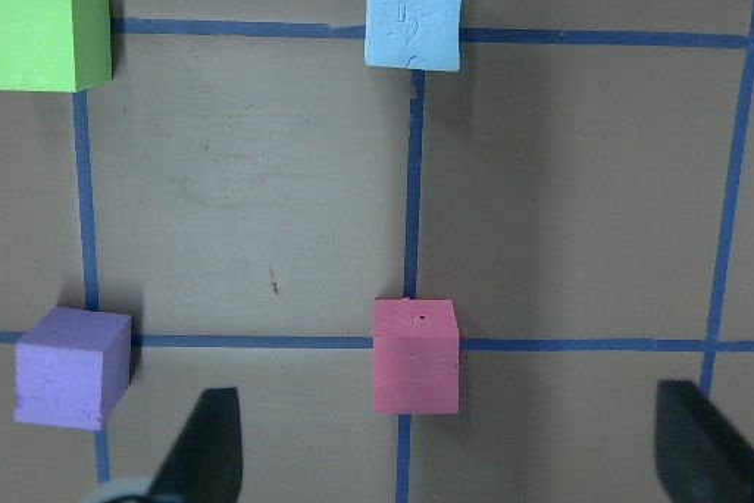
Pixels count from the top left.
Q1. Asked which side of the top blue block at (413, 5) the purple cube at (71, 358) is on, which answer would be a lie, left or right?
A1. right

Q2. Which side of the purple cube at (71, 358) is the midpoint between the purple cube at (71, 358) and the top blue block at (413, 5), right or left?
A2. right

